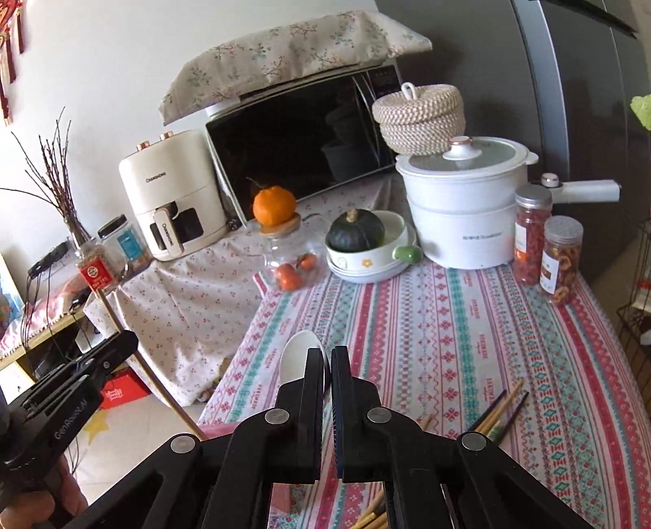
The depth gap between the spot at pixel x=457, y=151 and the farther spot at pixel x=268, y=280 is 303 mm.
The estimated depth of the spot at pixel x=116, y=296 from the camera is 663 mm.
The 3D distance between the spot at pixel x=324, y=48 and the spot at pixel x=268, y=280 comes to 561 mm.
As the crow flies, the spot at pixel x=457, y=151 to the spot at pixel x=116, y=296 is 852 mm.
